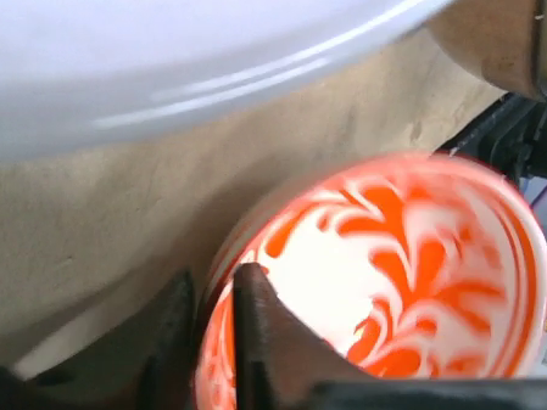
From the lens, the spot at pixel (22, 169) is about 115 mm away.
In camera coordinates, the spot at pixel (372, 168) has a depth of 156 mm.
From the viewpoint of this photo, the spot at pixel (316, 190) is 150 mm away.
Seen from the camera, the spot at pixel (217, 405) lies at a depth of 144 mm.
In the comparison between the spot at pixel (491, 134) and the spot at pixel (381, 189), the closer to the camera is the spot at pixel (381, 189).
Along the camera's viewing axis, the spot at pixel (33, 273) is 127 mm out.
